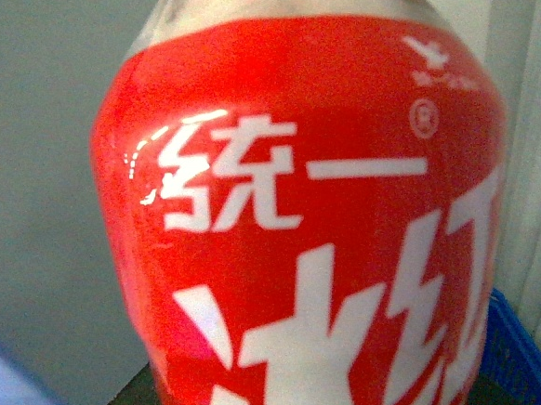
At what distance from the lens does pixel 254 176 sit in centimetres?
8.1

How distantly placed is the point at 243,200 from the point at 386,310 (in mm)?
39

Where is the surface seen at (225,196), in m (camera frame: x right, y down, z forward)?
(-0.010, -0.001, 0.082)

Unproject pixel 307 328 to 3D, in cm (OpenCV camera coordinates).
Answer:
(0.7, 2.6, 7.6)

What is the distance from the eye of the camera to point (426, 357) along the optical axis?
0.222 feet

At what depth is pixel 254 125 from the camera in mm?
81

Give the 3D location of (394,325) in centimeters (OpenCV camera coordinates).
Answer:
(2.7, 2.6, 7.9)

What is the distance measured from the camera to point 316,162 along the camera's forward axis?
8.1cm

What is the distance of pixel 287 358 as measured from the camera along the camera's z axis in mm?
74

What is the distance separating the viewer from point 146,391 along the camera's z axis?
6.2 cm

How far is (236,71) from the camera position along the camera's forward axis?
0.081 m

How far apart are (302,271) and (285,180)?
0.066 ft

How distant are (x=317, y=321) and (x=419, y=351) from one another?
2.0cm

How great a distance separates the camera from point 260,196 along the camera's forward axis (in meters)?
0.082

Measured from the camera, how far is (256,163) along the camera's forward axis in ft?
0.266
